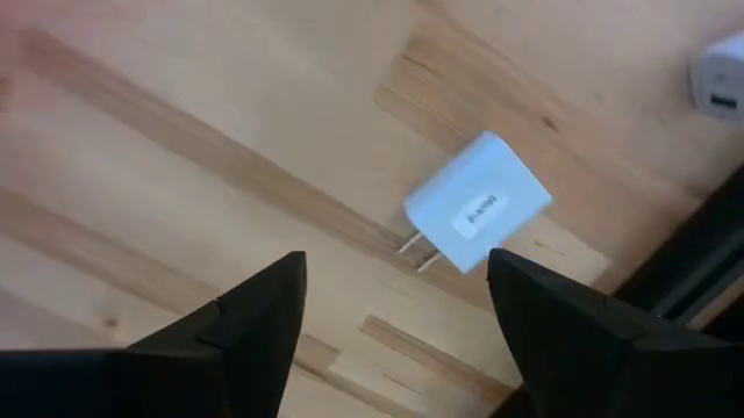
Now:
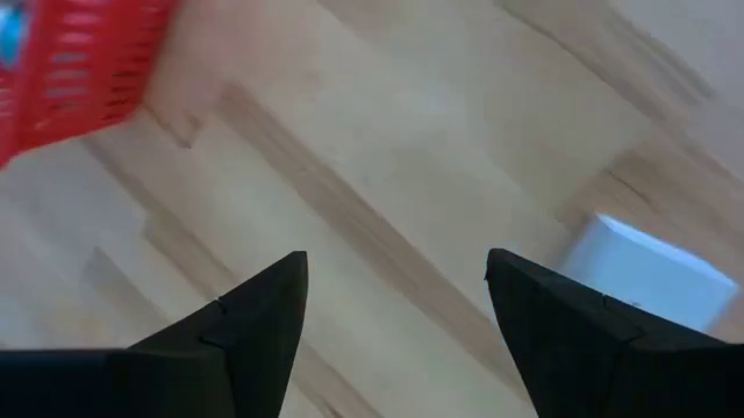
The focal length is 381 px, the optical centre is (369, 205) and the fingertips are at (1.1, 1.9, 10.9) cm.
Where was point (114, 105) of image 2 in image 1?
out of view
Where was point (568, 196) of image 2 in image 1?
[376, 80]
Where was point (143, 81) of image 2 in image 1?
out of view
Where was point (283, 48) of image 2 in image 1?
out of view
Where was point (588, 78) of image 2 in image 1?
out of view
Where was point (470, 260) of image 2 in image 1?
[318, 157]
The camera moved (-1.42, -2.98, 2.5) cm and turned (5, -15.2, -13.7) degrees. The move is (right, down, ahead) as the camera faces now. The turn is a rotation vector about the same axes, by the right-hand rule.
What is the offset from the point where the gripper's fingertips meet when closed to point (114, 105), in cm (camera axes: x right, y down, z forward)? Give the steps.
In image 1: out of view, so can't triangulate
Estimated depth ≈ 17.0 cm
Right of the camera ≈ -11.5 cm
Down from the camera ≈ -4.6 cm
Offset = (right, down, depth) - fingertips = (-11.5, -4.6, 17.0) - (1.1, 1.9, 10.9) = (-12.6, -6.5, 6.1) cm
Between the fingers? no
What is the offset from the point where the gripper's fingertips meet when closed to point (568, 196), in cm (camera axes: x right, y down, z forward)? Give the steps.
In image 1: (376, 80)
Lens distortion: small
Without the rotation = (376, 80) rotated by (-5, 15.2, 13.7) degrees = (505, 128)
Parallax in y = 128 - 196 = -68 px
Pixels from centre = 128 - 205 = -77 px
Depth = (focal length × move down - pixels from centre × move ahead) / parallax = (381 × (-2.98) - (-77) × 2.5) / (-68) = (-1135.38 - (-192.5)) / (-68) = -942.88 / (-68) = 13.9 cm
Right of the camera = (x - centre x) × depth / focal length = (568 - 369) × 13.9 / 381 = 7.3 cm
Down from the camera = (y - centre y) × depth / focal length = (196 - 205) × 13.9 / 381 = -0.3 cm
Offset = (right, down, depth) - fingertips = (7.3, -0.3, 13.9) - (1.1, 1.9, 10.9) = (6.2, -2.2, 3.0) cm
Between the fingers? no
